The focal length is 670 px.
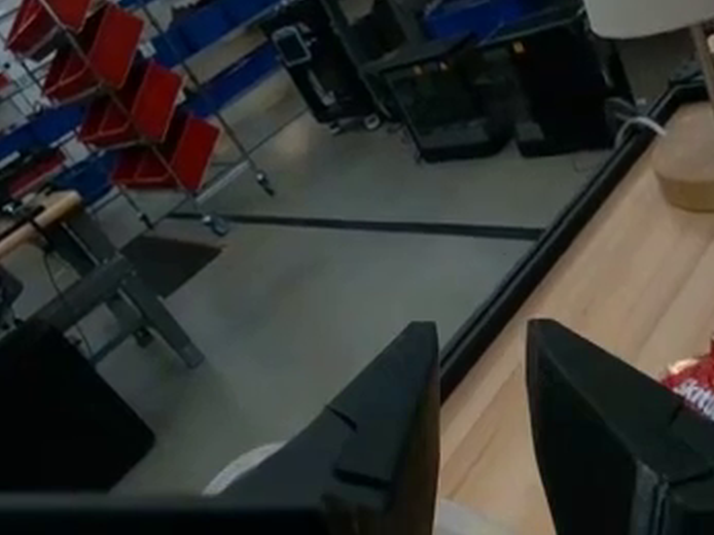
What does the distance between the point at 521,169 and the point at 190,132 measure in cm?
191.7

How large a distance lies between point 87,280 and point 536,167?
1.835m

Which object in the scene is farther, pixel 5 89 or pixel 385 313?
pixel 5 89

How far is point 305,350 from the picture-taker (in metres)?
2.489

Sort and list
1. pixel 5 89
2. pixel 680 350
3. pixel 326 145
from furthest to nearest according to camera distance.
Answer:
1. pixel 5 89
2. pixel 326 145
3. pixel 680 350

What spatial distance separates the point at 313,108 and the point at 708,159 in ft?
13.467

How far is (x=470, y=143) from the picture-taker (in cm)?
305.3

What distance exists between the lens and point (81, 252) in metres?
2.701

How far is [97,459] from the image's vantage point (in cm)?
239.3

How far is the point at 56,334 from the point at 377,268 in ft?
3.849

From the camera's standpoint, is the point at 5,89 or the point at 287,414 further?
the point at 5,89

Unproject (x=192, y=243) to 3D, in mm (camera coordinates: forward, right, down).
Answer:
(4177, -998, -150)

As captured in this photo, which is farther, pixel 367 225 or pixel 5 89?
pixel 5 89

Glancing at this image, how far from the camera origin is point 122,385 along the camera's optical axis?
119.89 inches

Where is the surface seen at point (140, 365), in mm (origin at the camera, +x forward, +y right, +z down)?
(3107, -964, 436)

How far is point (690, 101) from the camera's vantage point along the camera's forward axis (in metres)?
0.706

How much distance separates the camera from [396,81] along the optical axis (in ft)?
10.365

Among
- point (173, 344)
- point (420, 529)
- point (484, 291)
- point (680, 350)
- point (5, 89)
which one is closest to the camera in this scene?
point (420, 529)

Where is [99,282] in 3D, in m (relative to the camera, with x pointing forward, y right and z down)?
(2.663, -0.986, 0.056)

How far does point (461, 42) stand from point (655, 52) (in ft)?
2.838

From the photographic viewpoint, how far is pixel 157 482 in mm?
2285

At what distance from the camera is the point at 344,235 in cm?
314.0

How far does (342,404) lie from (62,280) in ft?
10.879
